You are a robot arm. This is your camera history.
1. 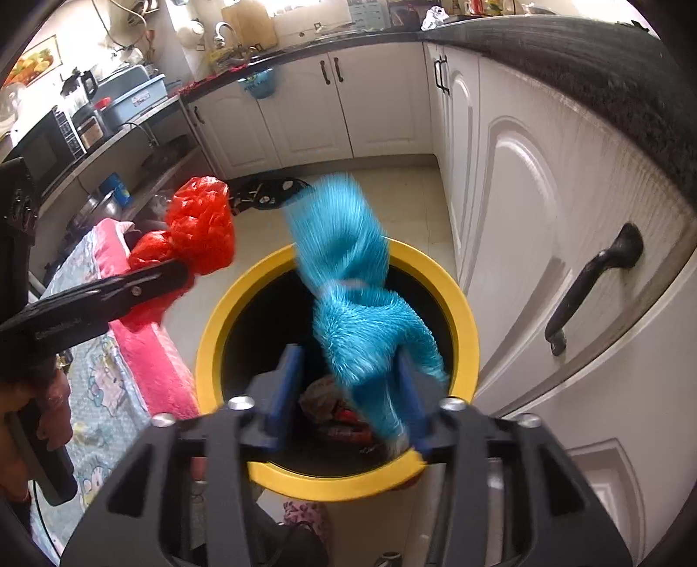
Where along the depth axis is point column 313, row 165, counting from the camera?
around 1.370 m
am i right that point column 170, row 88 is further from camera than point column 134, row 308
yes
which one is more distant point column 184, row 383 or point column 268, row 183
point column 268, row 183
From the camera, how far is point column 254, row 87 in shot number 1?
around 0.907 m
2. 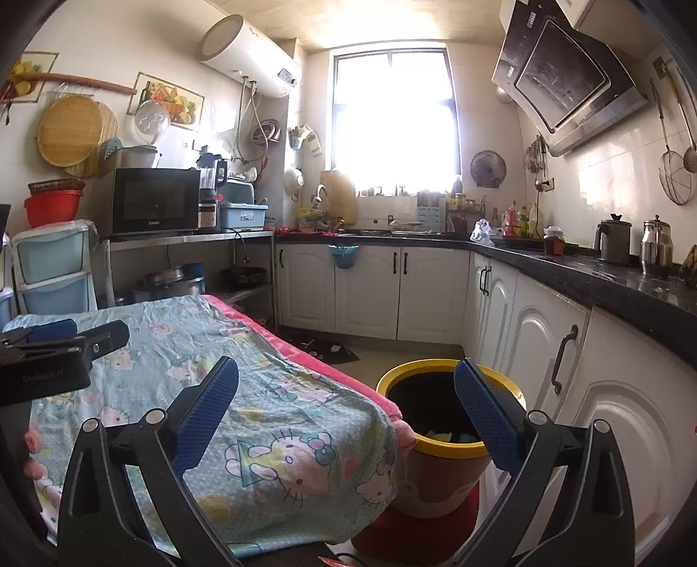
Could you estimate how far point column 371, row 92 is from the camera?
around 2.008 m
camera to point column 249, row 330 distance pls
around 0.542 m
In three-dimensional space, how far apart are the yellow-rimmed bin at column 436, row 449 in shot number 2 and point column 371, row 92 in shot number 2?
around 2.649 m
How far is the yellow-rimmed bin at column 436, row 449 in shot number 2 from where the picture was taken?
around 0.287 m
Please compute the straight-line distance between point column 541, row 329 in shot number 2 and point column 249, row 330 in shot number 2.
around 0.629 m
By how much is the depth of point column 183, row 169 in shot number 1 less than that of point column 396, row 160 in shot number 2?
0.773 m
